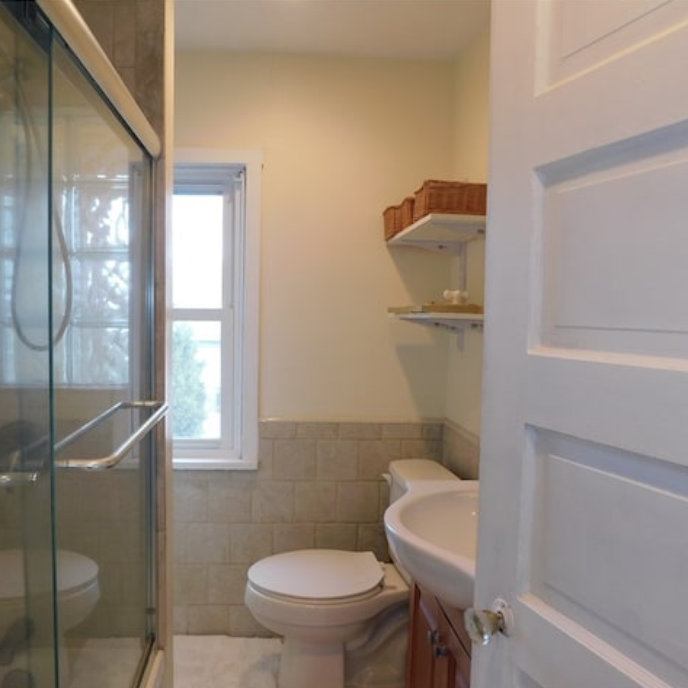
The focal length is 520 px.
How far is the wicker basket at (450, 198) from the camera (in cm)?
164.8
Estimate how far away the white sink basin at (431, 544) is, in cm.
146.0
